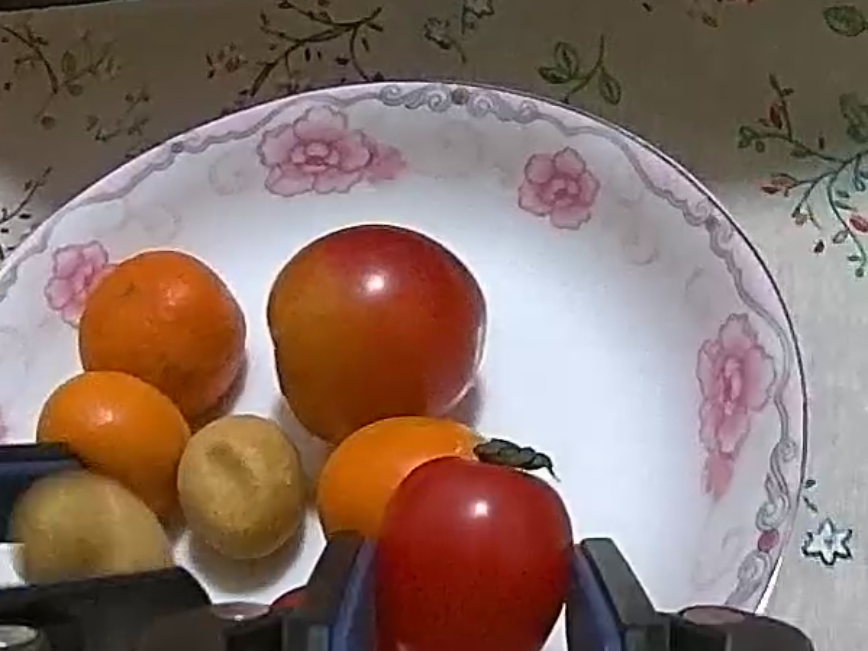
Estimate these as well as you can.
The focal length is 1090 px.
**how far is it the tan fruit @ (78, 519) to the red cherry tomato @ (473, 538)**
72 millimetres

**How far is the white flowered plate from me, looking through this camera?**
211 millimetres

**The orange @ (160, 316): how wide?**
36 millimetres

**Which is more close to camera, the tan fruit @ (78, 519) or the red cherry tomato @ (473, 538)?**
The red cherry tomato

